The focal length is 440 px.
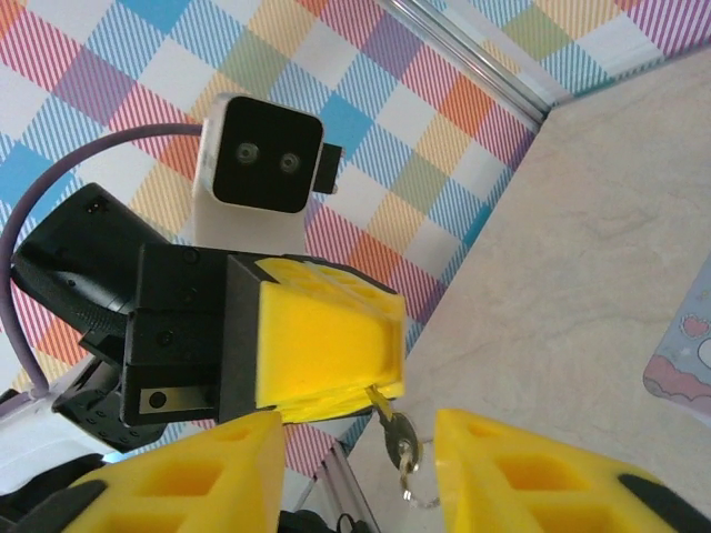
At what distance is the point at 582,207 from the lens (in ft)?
1.82

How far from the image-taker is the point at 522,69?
78.1 centimetres

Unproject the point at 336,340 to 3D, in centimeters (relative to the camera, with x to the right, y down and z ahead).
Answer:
(-0.4, 1.9, 11.3)

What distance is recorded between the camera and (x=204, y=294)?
0.535 feet

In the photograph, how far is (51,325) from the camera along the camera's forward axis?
664mm

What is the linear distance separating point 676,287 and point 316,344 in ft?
1.31

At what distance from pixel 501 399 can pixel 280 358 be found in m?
0.44

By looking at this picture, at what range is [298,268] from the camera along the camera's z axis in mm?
148

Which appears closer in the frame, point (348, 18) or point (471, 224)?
point (348, 18)

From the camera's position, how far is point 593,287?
18.31 inches

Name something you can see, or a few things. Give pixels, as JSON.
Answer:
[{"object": "key", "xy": [393, 429]}]

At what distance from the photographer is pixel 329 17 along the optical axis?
2.461 feet

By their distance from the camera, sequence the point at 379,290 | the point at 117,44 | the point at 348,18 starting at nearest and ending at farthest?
1. the point at 379,290
2. the point at 117,44
3. the point at 348,18

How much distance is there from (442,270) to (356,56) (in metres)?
0.42

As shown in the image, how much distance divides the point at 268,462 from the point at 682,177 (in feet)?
1.71

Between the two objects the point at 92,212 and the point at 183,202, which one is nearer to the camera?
the point at 92,212

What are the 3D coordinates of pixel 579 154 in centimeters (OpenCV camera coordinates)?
(33.1, -16.4, 62.5)

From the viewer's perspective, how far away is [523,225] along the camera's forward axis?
65.2 centimetres
